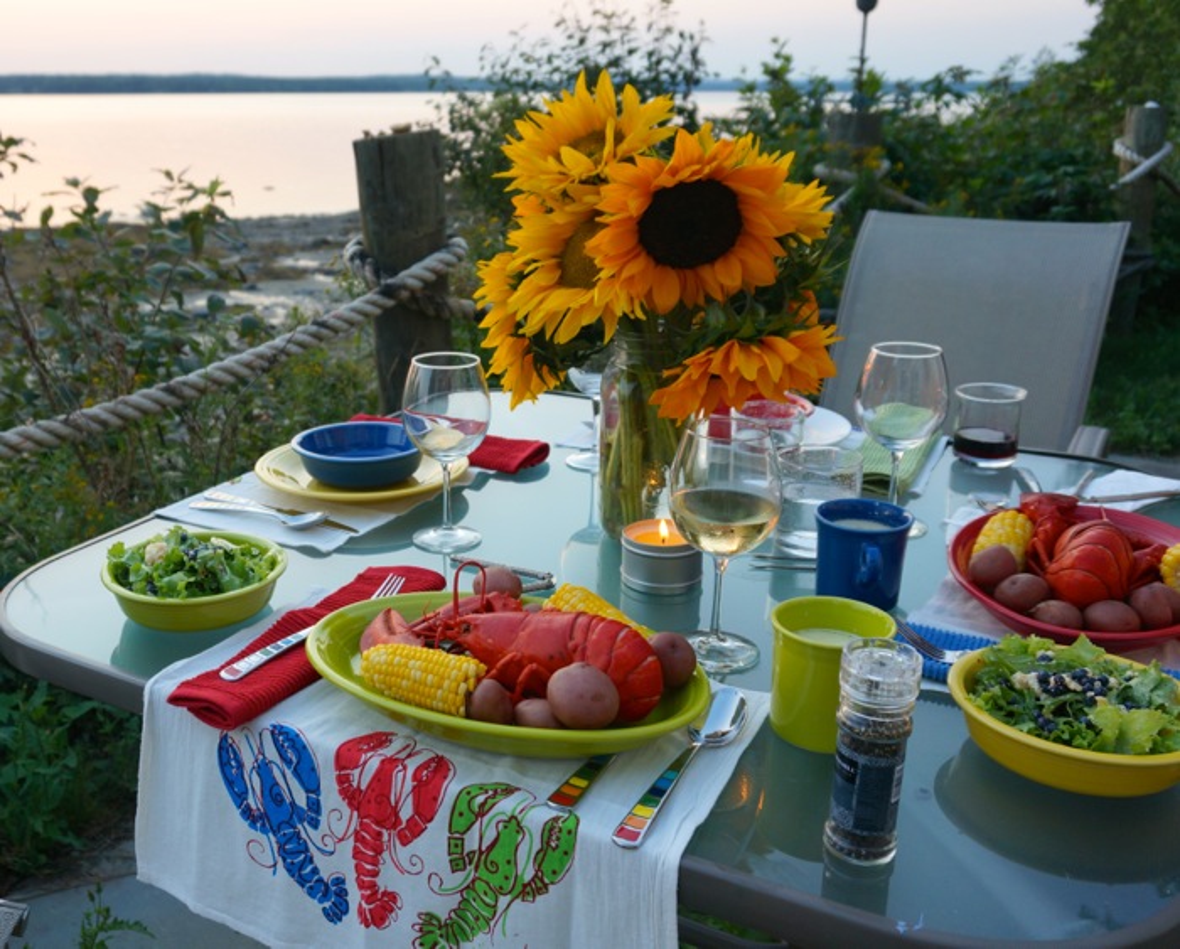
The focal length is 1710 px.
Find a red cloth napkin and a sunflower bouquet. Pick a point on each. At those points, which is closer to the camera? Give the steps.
Red cloth napkin: at (287, 664), depth: about 133.4 cm
Sunflower bouquet: at (654, 270), depth: about 147.6 cm
Comparison: 133.4 < 147.6
Closer to the camera: red cloth napkin
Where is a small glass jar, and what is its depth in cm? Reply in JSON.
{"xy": [872, 747], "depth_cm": 112.3}
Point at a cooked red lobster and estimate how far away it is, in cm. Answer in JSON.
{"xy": [536, 648], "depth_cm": 125.0}
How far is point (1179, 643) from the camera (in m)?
1.420
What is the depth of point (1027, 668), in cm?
125.8
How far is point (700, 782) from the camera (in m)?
1.203
